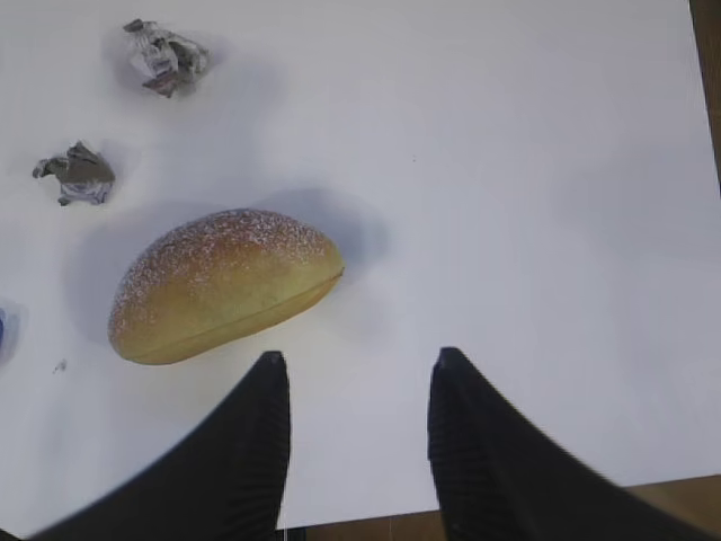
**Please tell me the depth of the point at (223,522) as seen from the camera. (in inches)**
2.6 inches.

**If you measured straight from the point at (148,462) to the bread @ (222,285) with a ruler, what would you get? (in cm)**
12.1 centimeters.

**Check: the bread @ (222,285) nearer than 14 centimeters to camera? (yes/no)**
No.

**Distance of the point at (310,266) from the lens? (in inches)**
10.4 inches.

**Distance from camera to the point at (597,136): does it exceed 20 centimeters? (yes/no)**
Yes.

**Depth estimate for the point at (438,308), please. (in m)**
0.320 meters.

